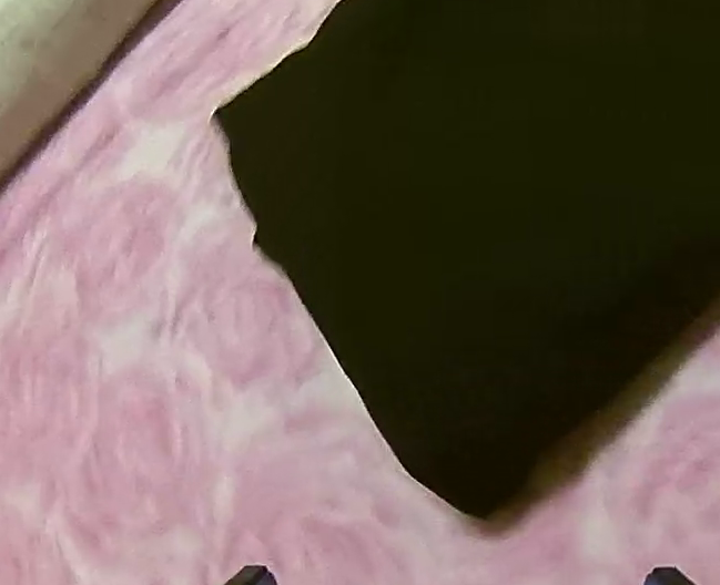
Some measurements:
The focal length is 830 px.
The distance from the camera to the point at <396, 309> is 15.2 in.
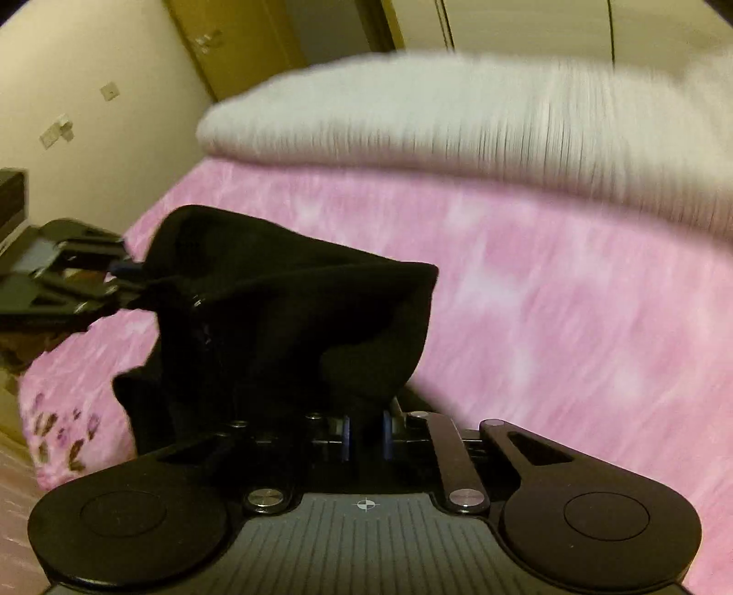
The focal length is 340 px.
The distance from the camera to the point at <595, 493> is 1.9 in.
